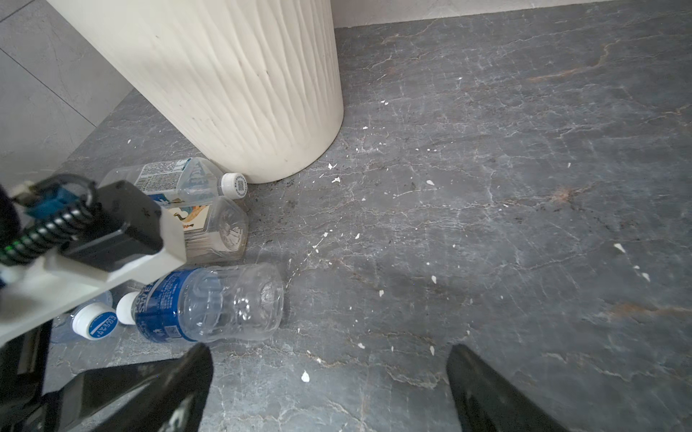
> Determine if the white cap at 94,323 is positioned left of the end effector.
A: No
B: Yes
B
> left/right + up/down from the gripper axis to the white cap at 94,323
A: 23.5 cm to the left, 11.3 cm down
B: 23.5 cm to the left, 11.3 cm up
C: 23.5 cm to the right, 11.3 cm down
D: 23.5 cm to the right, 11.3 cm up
A
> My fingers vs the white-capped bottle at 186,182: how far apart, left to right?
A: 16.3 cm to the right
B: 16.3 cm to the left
B
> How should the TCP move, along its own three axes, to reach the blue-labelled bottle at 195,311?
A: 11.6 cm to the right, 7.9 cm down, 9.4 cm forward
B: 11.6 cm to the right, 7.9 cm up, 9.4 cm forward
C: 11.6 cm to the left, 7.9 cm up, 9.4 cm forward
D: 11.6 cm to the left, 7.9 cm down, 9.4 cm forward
D
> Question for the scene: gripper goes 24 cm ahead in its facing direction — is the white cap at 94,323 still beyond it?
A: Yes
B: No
B
